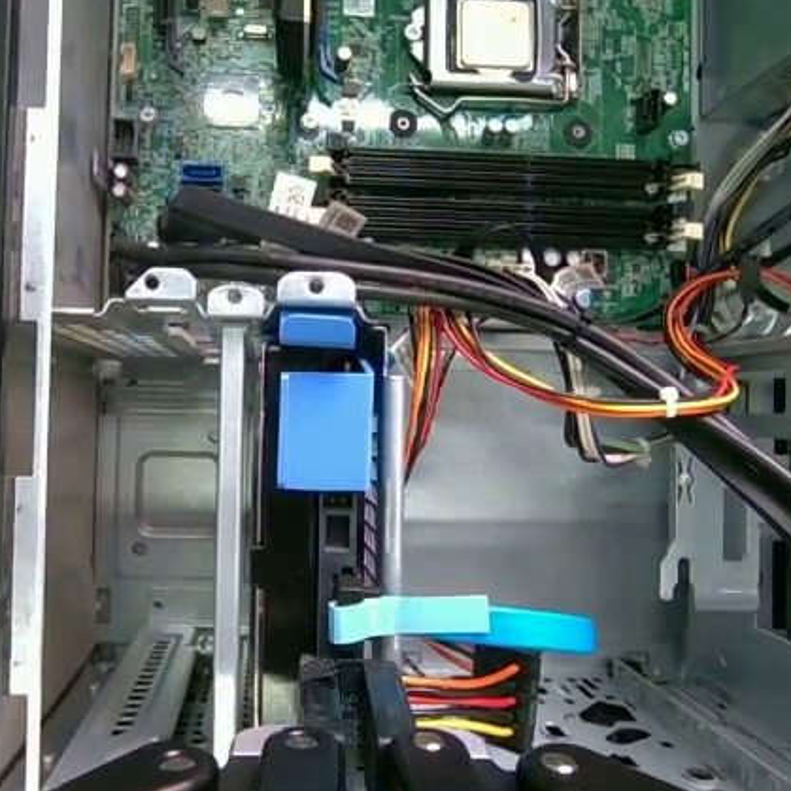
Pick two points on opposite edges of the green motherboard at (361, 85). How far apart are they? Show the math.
Real span ≈ 24.5 cm
Endpoints: (116, 85), (691, 85)
Span in the image = 691 - 116 = 575 px
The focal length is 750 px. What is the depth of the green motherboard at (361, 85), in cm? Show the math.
Distance = focal length × real span / span in the image = 750 × 24.5 / 575 = 32.0 cm
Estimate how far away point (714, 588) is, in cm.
26.9
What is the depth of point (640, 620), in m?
0.325
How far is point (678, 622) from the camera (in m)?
0.324
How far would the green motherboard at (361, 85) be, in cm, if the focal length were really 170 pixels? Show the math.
Distance = focal length × real span / span in the image = 170 × 24.5 / 575 = 7.2 cm
